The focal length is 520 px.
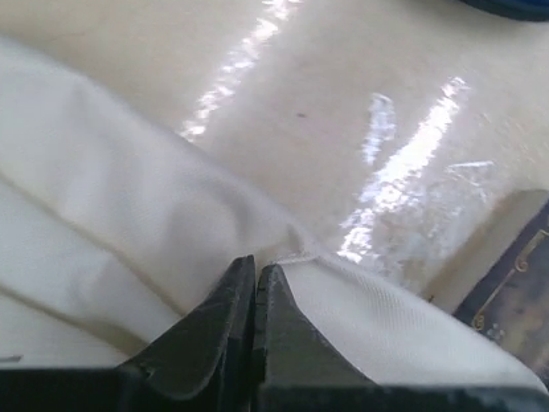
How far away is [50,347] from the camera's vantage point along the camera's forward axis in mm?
193

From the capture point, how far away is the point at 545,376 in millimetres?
232

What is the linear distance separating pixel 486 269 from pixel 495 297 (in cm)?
1.3

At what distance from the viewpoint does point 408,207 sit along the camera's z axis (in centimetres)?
24.0

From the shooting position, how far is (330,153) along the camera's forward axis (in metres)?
0.233

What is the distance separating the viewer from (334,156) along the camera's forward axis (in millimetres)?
233

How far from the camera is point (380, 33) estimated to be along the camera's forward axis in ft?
0.769

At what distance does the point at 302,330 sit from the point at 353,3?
7.17 inches

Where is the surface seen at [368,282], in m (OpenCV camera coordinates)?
(0.033, 0.026, 0.179)

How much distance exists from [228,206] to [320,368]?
0.340 ft

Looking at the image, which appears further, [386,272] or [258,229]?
[386,272]

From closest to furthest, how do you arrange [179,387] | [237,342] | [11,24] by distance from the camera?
[179,387] → [237,342] → [11,24]

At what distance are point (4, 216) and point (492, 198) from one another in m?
0.212

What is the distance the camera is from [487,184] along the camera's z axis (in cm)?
24.6

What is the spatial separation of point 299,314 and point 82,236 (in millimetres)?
113

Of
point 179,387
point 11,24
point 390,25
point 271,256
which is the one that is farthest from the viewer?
point 390,25

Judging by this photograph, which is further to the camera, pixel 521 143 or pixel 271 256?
pixel 521 143

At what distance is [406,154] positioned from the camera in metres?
0.239

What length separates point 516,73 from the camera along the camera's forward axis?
0.246 m

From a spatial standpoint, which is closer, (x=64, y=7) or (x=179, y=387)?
(x=179, y=387)

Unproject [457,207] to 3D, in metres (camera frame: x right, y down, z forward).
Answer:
(0.087, 0.001, 0.244)

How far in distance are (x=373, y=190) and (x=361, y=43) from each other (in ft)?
0.222

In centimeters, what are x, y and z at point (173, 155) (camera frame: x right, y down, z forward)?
(-3.5, -1.8, 18.0)
